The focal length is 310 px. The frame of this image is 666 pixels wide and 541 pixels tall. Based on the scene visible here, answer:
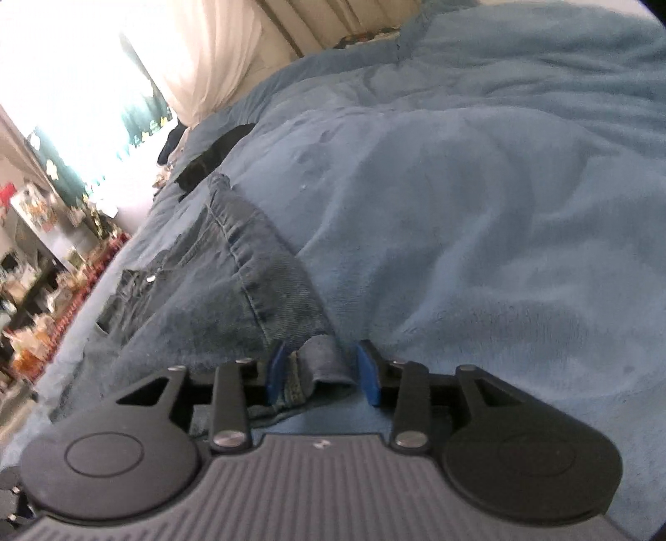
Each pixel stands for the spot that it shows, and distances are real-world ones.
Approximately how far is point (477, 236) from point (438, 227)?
0.025 meters

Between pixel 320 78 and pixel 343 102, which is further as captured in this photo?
pixel 320 78

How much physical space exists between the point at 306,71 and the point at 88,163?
202.7 centimetres

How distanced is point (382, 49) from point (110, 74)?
70.71 inches

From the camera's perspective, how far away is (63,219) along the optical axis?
2.198m

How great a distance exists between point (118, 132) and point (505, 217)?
8.084ft

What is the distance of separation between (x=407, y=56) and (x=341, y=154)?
1.053m

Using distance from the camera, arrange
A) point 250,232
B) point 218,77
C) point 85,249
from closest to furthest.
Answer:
point 250,232, point 218,77, point 85,249

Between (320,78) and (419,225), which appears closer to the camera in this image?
(419,225)

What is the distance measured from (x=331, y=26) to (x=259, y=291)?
5.503 ft

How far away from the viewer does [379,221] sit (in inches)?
7.56

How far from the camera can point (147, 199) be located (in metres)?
2.178

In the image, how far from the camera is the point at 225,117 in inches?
52.97

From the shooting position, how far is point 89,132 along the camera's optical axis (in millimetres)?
1704

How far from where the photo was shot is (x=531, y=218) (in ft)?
0.525

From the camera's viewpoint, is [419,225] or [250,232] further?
[250,232]

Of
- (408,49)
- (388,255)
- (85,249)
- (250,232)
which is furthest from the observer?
(85,249)

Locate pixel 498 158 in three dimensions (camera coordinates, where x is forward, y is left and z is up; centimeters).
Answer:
(20.1, -13.6, 9.1)

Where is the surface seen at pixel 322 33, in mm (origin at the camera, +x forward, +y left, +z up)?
(1257, 0, 1272)

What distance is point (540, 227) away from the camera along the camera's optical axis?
15.3 centimetres

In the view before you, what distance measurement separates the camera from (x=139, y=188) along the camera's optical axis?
82.57 inches

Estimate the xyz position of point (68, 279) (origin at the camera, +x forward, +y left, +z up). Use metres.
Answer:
(1.327, 1.448, -0.016)

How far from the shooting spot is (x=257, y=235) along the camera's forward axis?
0.722ft
